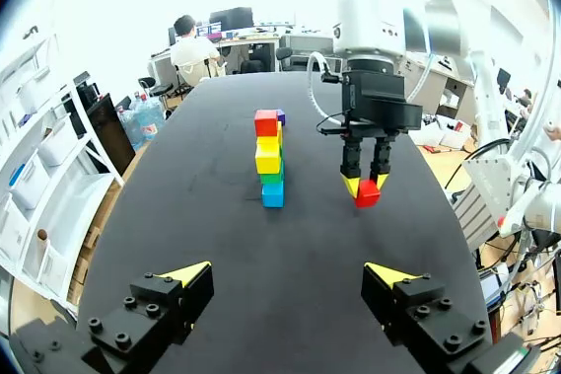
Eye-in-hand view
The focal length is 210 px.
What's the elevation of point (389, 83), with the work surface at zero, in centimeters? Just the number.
19.7
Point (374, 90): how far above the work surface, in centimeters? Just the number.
18.7
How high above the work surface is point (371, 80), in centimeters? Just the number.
19.7
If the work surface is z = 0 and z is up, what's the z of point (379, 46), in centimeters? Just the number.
23.9
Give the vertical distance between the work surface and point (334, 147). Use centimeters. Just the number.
0.0
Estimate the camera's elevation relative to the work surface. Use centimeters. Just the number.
26.6
